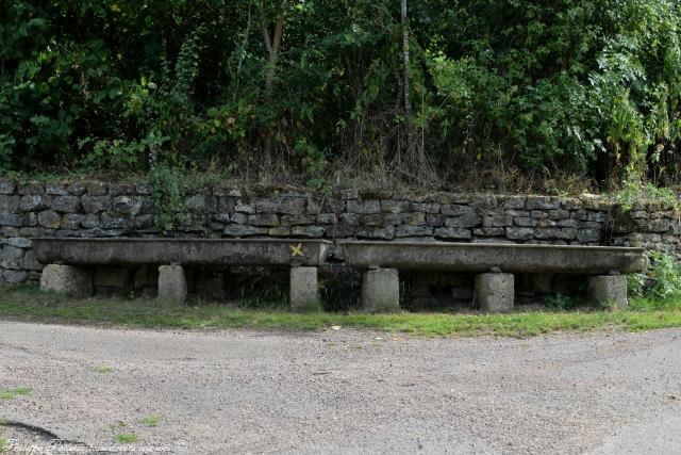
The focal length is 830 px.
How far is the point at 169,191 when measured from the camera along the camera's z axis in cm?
1041

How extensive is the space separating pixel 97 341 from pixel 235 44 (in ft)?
19.7

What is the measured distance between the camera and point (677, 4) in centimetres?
1297

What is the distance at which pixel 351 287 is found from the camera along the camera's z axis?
10.3 metres

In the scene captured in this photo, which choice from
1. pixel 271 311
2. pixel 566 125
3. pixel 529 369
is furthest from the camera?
pixel 566 125

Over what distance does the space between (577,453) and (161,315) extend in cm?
543

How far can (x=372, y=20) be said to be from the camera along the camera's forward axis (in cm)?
1187

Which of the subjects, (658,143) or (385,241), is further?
(658,143)

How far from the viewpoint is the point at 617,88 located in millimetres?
11484

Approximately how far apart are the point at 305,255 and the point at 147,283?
7.30ft

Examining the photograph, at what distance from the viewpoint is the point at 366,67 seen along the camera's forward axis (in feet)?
39.7

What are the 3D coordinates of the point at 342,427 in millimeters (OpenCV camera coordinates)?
(9, 1172, 4840)

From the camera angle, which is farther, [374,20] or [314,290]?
[374,20]

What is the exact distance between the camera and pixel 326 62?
12141mm

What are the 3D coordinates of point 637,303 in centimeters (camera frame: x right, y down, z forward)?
(354, 90, 984)

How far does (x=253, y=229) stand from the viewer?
34.1 feet

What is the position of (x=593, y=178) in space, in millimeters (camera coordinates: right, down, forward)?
(3615, -700, 11812)

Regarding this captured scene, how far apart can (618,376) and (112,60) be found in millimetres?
9060

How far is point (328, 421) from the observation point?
16.3 ft

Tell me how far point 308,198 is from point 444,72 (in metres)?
2.80

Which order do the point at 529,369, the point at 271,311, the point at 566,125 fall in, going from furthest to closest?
the point at 566,125
the point at 271,311
the point at 529,369

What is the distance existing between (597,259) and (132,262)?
5.37m
